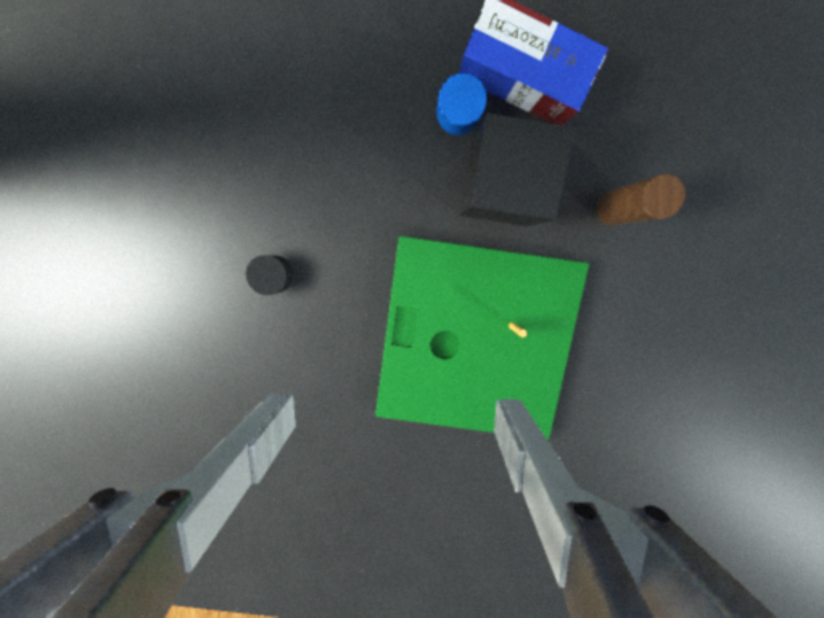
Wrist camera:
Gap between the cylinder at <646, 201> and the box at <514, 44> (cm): 6.3
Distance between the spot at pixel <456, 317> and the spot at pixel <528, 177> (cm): 11.7
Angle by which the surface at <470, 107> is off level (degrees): 1
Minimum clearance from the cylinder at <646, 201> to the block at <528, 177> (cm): 5.2
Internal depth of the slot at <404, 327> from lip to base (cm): 0.4
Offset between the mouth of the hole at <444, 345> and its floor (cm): 0.8
